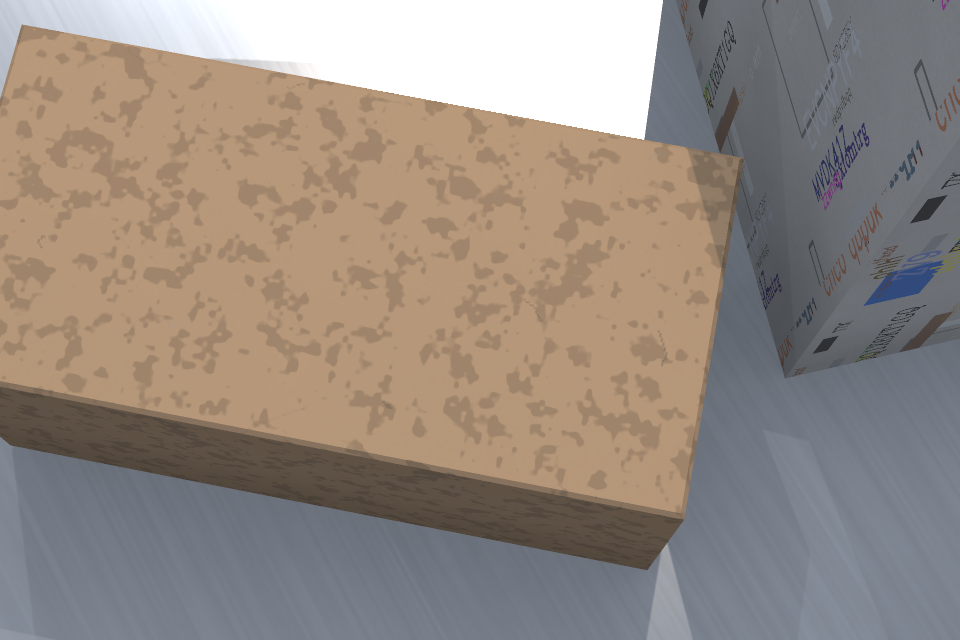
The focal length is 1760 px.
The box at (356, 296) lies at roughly 300 millimetres from the camera.
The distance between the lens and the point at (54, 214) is 304 millimetres.
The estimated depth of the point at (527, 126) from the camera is 309 millimetres.
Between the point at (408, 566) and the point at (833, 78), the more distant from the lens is the point at (408, 566).
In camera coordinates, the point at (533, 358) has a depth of 298 millimetres.
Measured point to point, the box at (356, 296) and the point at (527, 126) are 43 millimetres apart.
